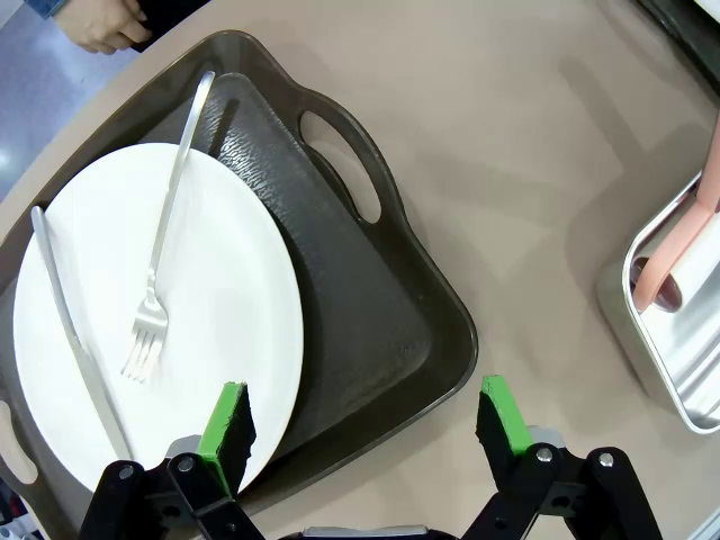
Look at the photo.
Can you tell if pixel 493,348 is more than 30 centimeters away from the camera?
no
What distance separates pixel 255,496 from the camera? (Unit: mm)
approximately 221 millimeters
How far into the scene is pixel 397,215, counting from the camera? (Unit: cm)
approximately 22.1 centimeters
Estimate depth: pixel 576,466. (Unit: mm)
approximately 91 millimeters
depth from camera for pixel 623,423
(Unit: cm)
approximately 21.4 centimeters
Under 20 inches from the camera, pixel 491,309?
yes
